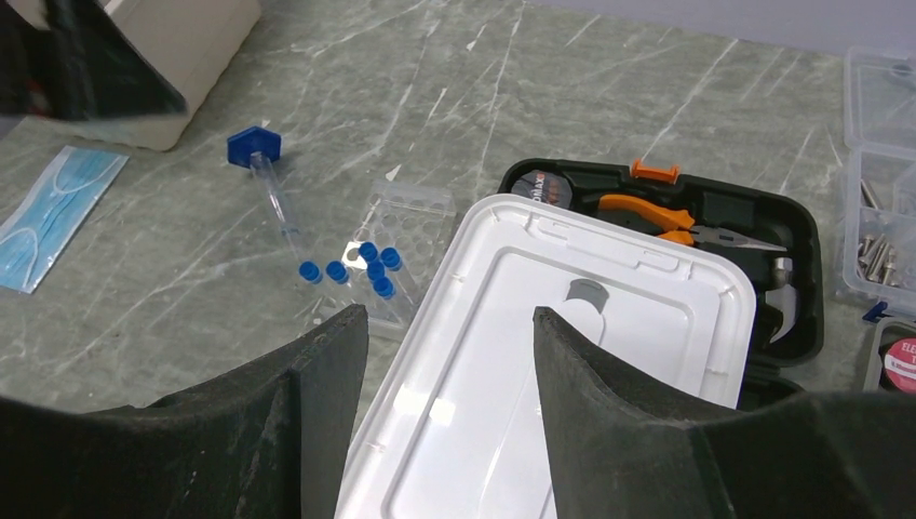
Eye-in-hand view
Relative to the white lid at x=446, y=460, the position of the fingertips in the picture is higher.
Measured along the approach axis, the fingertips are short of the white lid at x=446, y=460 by 0.017 m.
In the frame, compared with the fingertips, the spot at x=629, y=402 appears lower.
